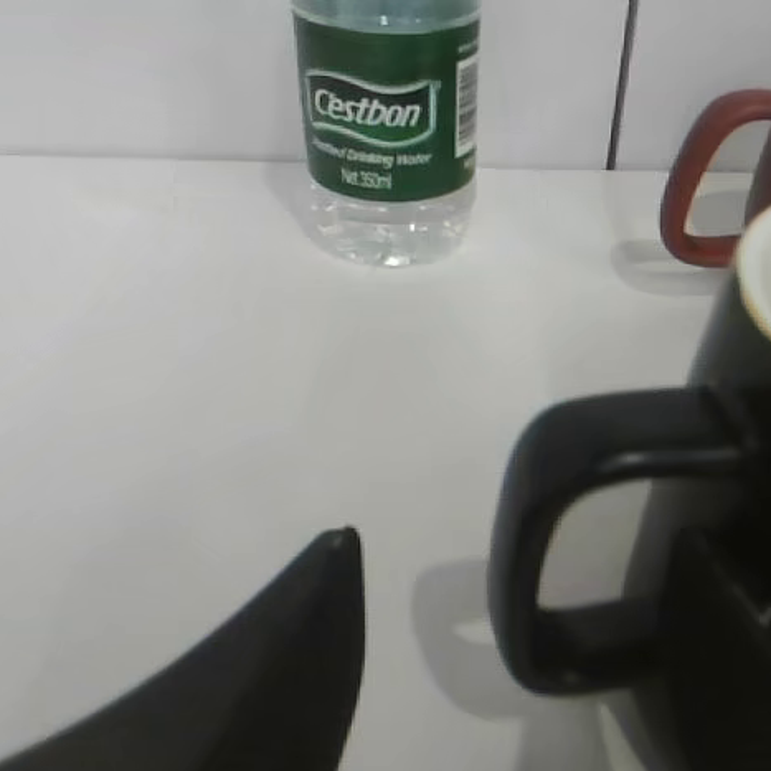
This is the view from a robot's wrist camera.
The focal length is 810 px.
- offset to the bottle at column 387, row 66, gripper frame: left: 4 cm, up: 7 cm, forward: 16 cm
